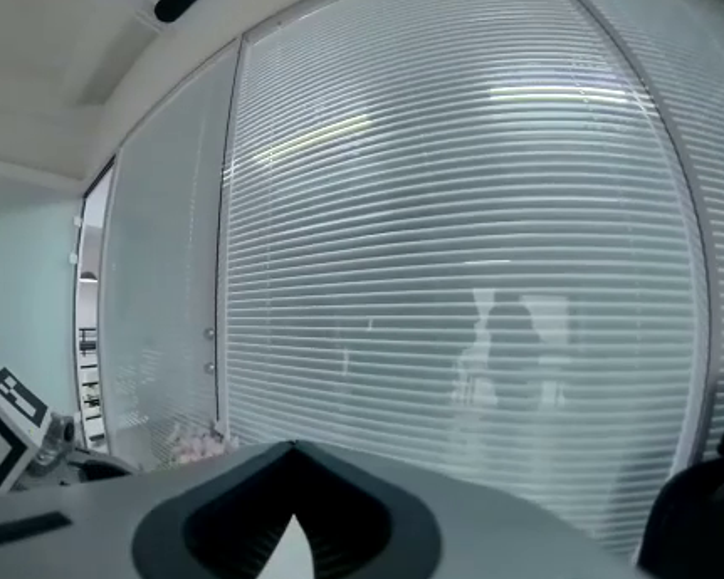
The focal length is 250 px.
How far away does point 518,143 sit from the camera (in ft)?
1.46

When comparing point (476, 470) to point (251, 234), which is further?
point (251, 234)

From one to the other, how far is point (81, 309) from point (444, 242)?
8.649ft

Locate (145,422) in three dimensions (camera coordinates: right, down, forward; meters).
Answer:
(-0.895, 0.554, 0.732)

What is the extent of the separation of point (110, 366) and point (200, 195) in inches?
42.44

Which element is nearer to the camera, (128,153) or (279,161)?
(279,161)

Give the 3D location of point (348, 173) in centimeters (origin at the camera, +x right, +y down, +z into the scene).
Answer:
(-2.4, -26.0, 55.2)

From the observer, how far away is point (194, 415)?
0.63m

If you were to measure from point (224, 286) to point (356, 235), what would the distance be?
1.302 ft

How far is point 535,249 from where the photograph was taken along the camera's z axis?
1.388 ft

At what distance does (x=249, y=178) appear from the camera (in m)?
0.65

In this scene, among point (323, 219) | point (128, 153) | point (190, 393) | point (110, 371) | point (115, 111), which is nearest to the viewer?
point (323, 219)

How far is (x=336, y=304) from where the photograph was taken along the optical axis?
528mm

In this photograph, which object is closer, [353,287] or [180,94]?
[353,287]

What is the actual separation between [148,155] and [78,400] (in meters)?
2.10

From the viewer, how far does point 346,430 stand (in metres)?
0.49

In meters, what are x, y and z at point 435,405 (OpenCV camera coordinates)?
(0.143, 0.211, 0.445)

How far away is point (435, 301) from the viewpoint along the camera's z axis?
1.539 feet

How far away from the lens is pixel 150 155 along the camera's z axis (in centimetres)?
90.9

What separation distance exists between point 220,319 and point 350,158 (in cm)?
53.3

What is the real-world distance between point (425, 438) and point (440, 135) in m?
0.60

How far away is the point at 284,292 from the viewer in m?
0.57

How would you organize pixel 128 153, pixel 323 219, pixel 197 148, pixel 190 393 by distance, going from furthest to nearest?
pixel 128 153 > pixel 197 148 > pixel 190 393 > pixel 323 219
